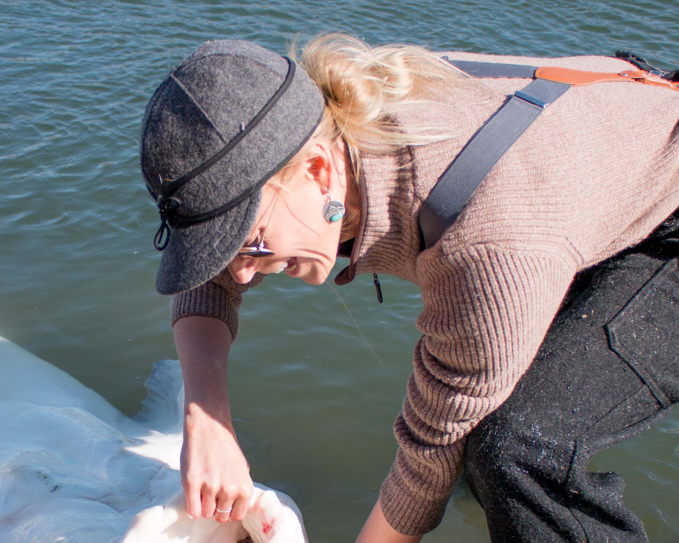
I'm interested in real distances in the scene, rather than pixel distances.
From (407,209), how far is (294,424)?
202 centimetres

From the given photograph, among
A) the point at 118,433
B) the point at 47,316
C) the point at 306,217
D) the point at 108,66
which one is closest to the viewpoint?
the point at 306,217

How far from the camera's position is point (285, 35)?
7.49 m

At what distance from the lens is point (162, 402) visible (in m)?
3.85

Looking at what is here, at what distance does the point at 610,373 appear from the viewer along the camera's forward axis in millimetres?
2390

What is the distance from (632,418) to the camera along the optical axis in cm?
246

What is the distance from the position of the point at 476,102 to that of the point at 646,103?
51cm

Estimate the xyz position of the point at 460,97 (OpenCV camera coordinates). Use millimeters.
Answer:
(303, -434, 2300)

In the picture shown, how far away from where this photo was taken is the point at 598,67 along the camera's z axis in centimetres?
269

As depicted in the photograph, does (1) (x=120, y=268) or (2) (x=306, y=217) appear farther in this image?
(1) (x=120, y=268)

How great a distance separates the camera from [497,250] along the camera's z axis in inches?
80.3

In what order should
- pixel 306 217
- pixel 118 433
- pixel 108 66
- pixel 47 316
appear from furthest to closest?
pixel 108 66
pixel 47 316
pixel 118 433
pixel 306 217

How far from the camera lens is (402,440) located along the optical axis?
2462 mm

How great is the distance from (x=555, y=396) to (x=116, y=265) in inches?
134

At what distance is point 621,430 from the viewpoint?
2.45 m

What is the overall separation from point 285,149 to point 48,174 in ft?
14.3

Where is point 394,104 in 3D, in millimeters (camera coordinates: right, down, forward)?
(131, -404, 2214)

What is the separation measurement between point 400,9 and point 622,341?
6408 mm

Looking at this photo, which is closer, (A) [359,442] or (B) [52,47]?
(A) [359,442]

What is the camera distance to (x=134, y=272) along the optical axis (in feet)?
16.6

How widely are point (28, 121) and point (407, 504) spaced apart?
5.04 m

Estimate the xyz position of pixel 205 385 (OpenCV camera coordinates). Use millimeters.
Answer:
(-432, 365, 2742)

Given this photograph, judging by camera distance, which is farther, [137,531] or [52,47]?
[52,47]
